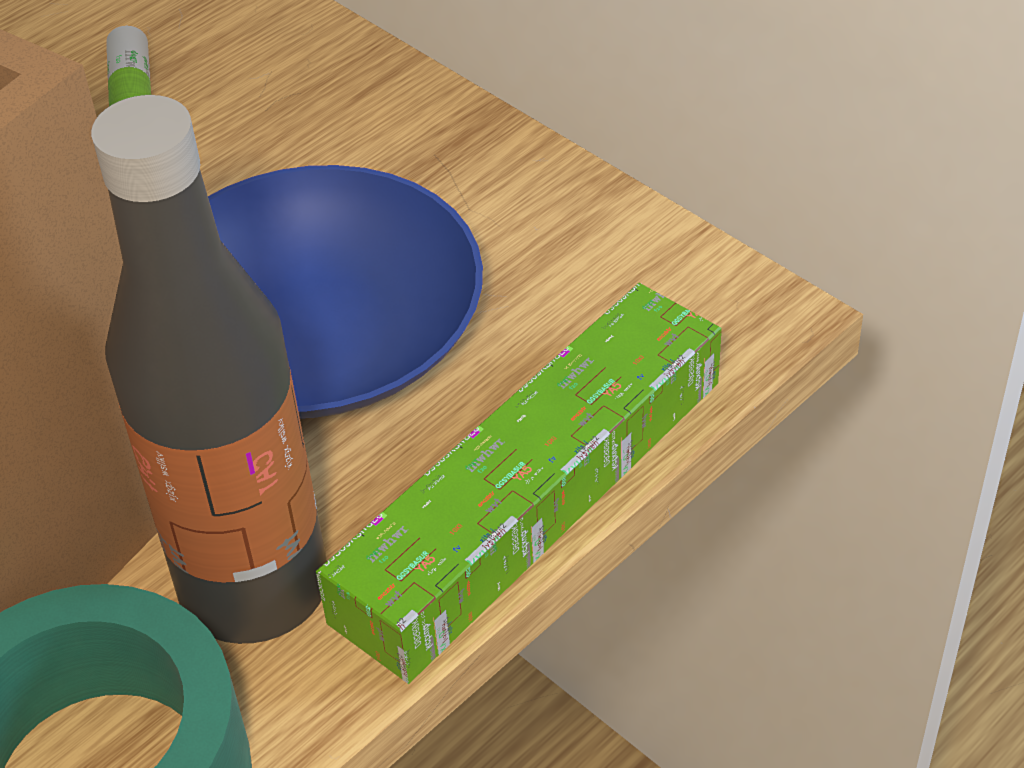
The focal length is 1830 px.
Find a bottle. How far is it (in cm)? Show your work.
Pixel: (205, 388)
Edges: (116, 393), (284, 343)
Span in the image = √((284 - 116)² + (393 - 343)²) = 175 px
Real span ≈ 5.8 cm
Depth = focal length × real span / span in the image = 1830 × 5.8 / 175 = 60.7 cm
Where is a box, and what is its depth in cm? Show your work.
Pixel: (518, 481)
Edges: (349, 640), (689, 310)
Span in the image = √((689 - 349)² + (640 - 310)²) = 474 px
Real span ≈ 19.8 cm
Depth = focal length × real span / span in the image = 1830 × 19.8 / 474 = 76.4 cm
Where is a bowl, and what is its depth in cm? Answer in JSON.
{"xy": [353, 276], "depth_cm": 83.2}
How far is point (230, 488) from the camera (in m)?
0.64
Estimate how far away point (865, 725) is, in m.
1.29
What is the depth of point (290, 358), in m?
0.80
